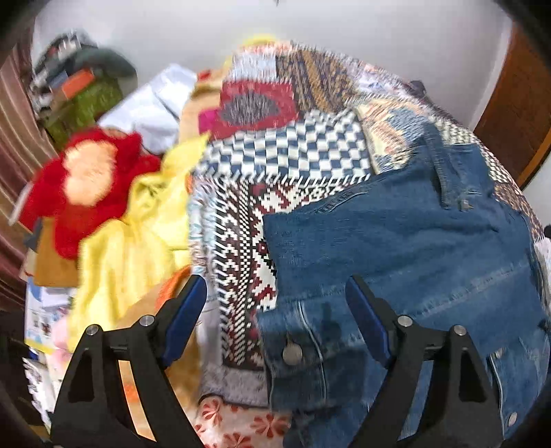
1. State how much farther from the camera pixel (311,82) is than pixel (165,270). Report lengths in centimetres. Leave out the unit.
21.9
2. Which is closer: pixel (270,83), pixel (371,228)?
pixel (371,228)
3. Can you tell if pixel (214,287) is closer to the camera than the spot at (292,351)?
No
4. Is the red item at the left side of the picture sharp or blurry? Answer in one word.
Blurry
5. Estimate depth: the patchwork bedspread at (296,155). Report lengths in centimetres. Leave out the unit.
27.0
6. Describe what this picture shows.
Two black gripper fingers are held over a blue denim garment lying on a colourful patchwork cover, with blurry red and yellow items to the left.
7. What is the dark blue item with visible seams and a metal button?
It is a piece of denim clothing.
